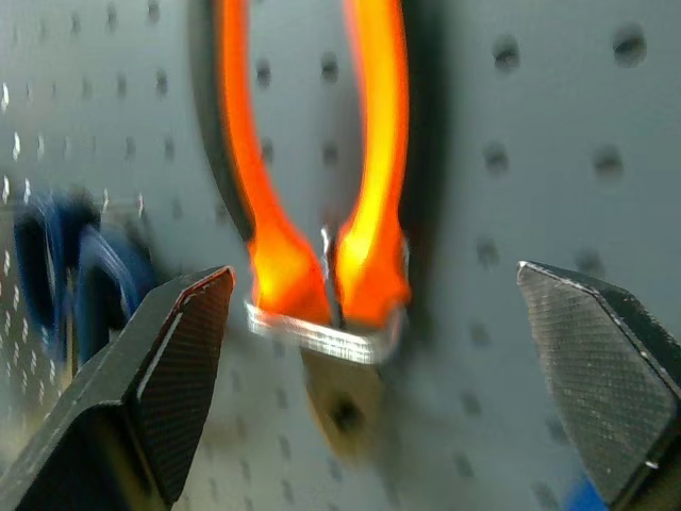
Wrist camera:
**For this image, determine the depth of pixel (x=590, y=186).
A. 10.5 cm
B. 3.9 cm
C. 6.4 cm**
A. 10.5 cm

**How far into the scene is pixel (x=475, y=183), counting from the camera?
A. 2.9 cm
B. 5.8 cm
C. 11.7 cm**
C. 11.7 cm

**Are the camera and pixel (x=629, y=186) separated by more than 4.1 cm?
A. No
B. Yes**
B. Yes

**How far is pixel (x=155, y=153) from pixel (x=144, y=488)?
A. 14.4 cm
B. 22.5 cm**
A. 14.4 cm

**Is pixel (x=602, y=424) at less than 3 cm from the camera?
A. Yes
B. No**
B. No

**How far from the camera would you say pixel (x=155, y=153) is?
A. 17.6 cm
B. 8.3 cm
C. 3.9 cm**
A. 17.6 cm

